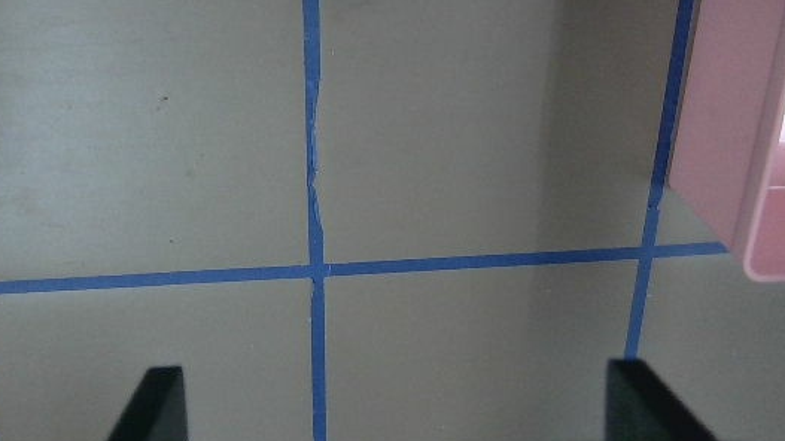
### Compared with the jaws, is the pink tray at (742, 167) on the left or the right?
Right

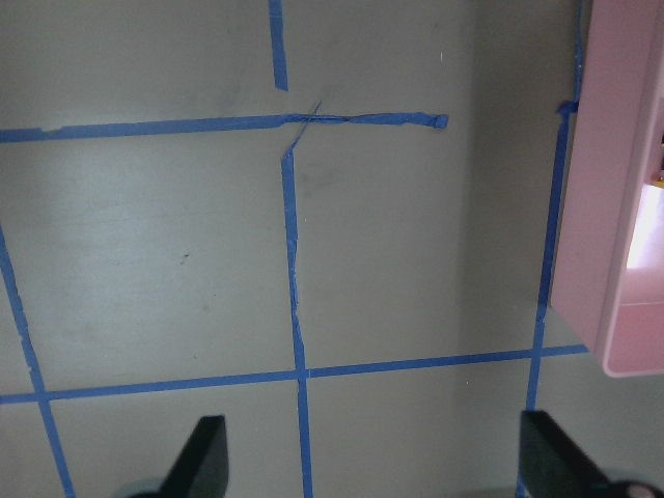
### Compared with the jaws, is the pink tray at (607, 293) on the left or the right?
Right

